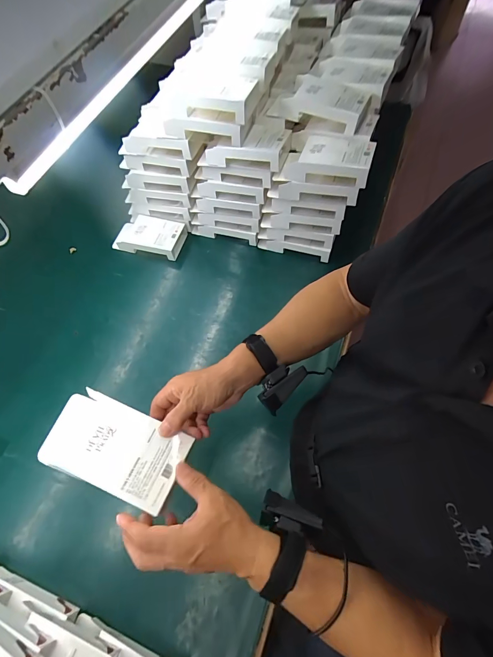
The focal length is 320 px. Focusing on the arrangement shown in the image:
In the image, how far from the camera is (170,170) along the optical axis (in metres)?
0.730

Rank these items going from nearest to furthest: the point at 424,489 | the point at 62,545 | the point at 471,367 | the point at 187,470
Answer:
1. the point at 471,367
2. the point at 424,489
3. the point at 187,470
4. the point at 62,545

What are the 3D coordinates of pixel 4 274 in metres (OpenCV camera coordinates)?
(-0.630, -0.141, 0.827)

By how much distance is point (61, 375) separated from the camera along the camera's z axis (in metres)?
0.706

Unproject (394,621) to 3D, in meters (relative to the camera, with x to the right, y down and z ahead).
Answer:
(0.134, 0.266, 0.289)

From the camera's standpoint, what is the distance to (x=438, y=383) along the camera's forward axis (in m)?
0.230

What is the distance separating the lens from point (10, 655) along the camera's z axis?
38.8cm

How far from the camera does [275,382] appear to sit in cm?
43.3

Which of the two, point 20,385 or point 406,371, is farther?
point 20,385

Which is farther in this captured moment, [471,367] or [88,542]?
[88,542]

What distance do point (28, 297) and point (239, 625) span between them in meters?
0.815

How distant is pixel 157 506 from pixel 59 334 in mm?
534

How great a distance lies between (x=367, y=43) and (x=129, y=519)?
40.39 inches

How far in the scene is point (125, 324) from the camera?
0.760 m

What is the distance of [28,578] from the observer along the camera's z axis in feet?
1.796

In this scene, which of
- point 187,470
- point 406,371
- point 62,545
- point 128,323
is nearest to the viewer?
point 406,371

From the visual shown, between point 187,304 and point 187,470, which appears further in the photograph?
point 187,304

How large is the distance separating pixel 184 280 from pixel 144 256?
139mm

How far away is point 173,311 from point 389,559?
63.0cm

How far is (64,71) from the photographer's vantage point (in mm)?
362

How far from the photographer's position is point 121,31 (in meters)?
0.418

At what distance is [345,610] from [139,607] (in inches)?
15.76

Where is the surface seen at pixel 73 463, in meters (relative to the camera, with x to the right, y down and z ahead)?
(-0.210, 0.165, 0.387)
